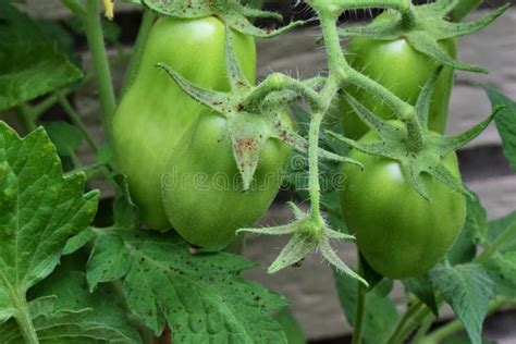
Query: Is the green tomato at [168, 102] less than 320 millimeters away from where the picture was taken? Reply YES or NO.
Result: NO
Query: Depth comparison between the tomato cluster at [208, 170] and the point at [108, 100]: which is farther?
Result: the point at [108, 100]
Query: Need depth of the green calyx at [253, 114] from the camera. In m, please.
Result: 0.390 meters
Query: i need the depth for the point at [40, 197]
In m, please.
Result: 0.410 meters
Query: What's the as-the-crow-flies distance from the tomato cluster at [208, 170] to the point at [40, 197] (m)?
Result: 0.060 meters
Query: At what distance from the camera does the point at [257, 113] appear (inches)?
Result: 15.4 inches
